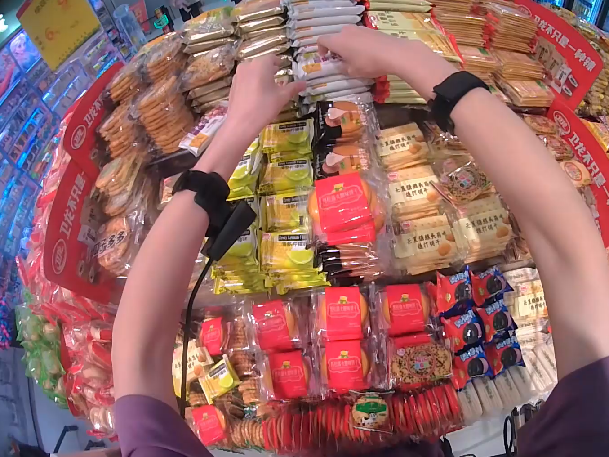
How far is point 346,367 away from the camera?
1.126 feet

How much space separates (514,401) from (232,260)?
1.485ft

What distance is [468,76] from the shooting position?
0.184 metres

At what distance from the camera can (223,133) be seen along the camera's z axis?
26.1cm

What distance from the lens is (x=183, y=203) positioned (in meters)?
0.228

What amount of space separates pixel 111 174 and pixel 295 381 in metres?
0.423

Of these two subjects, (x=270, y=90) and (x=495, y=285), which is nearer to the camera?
(x=270, y=90)

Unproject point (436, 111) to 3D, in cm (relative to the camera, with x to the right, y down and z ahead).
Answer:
(11.0, -10.5, 20.6)

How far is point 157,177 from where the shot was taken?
43.3cm

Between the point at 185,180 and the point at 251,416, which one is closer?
the point at 185,180

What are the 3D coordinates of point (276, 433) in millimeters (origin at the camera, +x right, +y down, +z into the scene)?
(-54, 300, 328)

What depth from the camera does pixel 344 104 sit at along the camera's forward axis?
37.1cm

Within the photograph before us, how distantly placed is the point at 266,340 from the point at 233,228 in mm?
183

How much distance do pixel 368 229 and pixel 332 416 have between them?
27.6cm

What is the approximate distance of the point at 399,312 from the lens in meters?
0.356

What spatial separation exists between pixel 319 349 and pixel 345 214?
0.686ft

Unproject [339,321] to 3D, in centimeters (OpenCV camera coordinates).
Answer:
(4.7, 12.9, 37.0)

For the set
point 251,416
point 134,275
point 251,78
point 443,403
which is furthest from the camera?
point 251,416

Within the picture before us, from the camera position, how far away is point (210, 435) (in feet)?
1.130

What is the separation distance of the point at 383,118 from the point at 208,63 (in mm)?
301

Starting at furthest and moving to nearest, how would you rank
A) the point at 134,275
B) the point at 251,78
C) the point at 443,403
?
the point at 443,403 → the point at 251,78 → the point at 134,275

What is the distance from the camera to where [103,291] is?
1.204 feet

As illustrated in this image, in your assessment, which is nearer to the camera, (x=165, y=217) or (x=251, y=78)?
(x=165, y=217)
